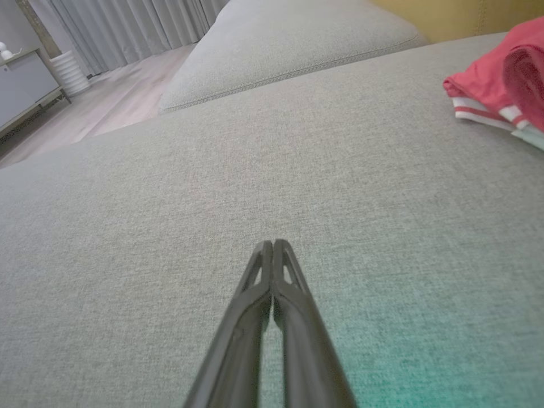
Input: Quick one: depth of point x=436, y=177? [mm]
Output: 159 mm.
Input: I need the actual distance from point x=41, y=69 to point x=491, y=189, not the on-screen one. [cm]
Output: 316.9 cm.
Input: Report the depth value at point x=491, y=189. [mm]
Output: 145 mm.
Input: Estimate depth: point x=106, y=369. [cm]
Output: 12.2 cm.
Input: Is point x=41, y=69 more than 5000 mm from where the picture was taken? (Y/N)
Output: N.
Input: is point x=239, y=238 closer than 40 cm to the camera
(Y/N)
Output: Y.
